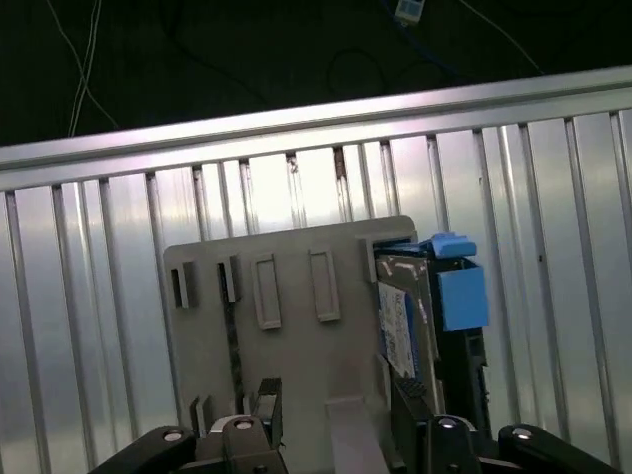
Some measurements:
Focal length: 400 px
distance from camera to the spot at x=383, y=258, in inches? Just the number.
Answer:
10.5
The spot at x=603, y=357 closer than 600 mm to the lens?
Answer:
Yep
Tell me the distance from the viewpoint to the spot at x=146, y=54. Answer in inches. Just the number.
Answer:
45.7
